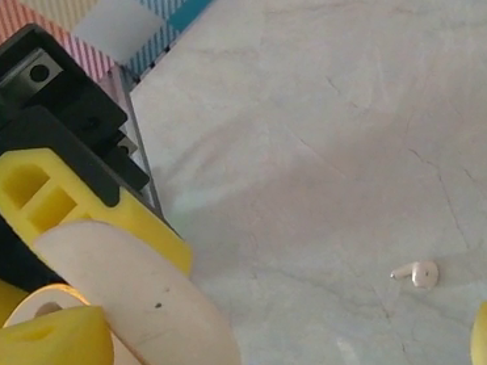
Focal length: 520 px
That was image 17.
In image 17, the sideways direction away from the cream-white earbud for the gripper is left.
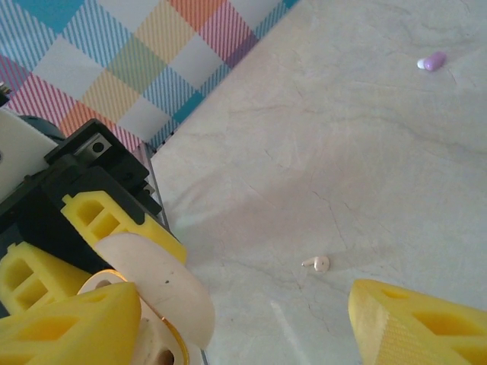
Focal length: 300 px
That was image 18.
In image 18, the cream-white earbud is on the right.
